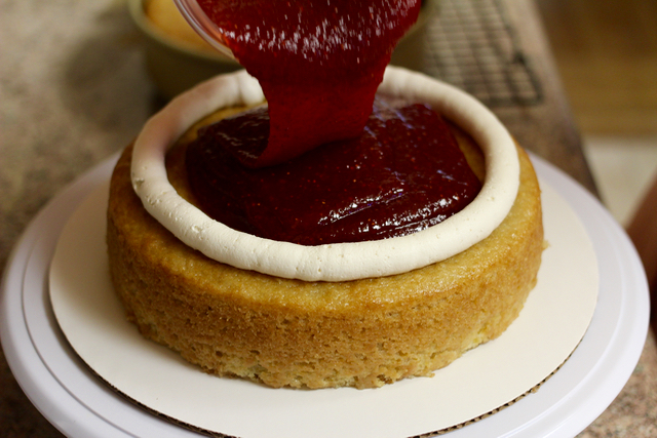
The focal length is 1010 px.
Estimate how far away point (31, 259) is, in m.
0.540
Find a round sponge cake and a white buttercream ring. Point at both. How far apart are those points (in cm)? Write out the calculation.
Round sponge cake: pixel (319, 310), depth ≈ 45.4 cm
White buttercream ring: pixel (325, 254), depth ≈ 45.6 cm
Difference in the image plane ≈ 2.5 cm
Depth difference = 45.6 - 45.4 = 0.2 cm
Straight-line distance = sqrt(difference in the image plane^2 + depth difference^2) = sqrt(2.5^2 + 0.2^2) = 2.5 cm
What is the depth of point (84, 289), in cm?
52.0
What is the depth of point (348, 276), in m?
0.458
